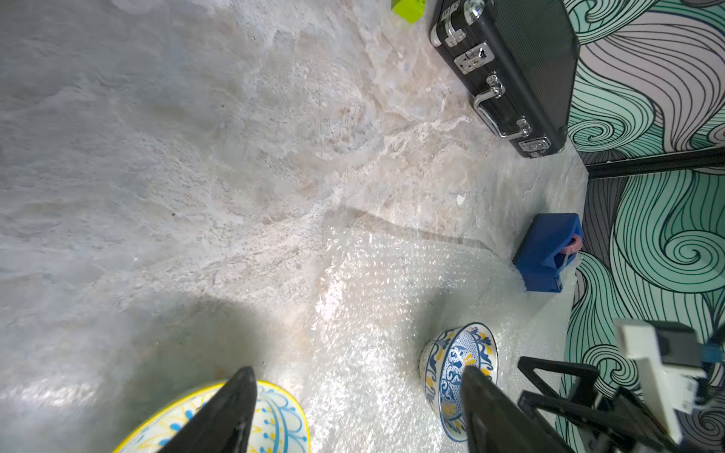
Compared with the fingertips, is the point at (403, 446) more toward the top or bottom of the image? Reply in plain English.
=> The point at (403, 446) is nearer the bottom of the image than the fingertips.
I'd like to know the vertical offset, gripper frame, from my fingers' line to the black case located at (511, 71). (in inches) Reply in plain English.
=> Offset is 4.4 inches up.
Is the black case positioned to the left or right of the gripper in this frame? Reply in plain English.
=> Looks like right.
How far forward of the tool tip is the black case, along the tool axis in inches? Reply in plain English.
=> That'd be 11.9 inches.
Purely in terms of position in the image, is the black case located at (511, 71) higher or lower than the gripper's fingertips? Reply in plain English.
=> The black case located at (511, 71) is higher in the image.
